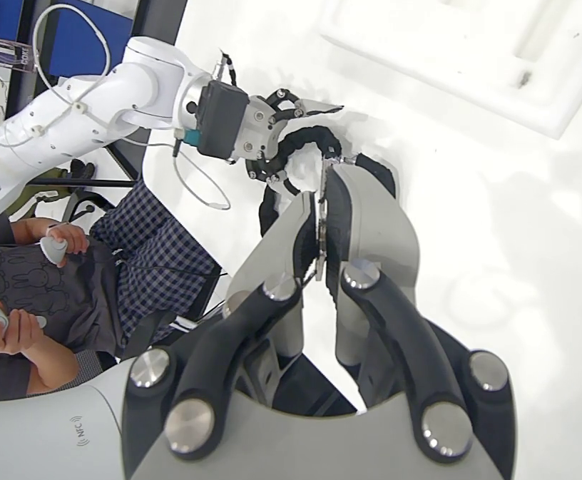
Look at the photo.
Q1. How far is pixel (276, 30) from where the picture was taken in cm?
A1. 49.3 centimetres

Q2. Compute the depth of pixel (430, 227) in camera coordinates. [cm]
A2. 36.7 centimetres

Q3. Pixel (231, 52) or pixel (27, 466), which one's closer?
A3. Pixel (27, 466)

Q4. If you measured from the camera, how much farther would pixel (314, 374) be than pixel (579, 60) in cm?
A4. 68.7 centimetres

